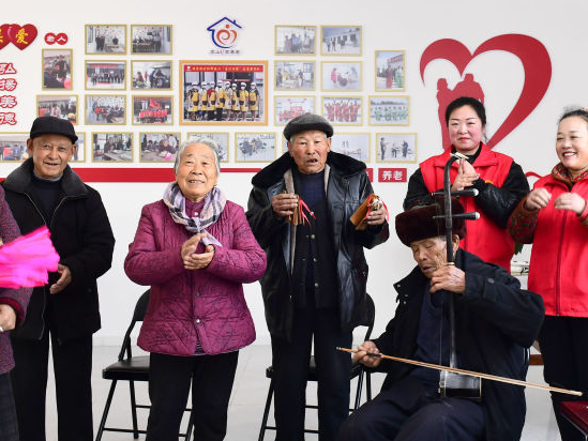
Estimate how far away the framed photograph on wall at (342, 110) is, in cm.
587.5
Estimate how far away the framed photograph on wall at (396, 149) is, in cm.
587.5
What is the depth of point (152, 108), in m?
5.852
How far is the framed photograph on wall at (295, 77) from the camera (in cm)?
587.5
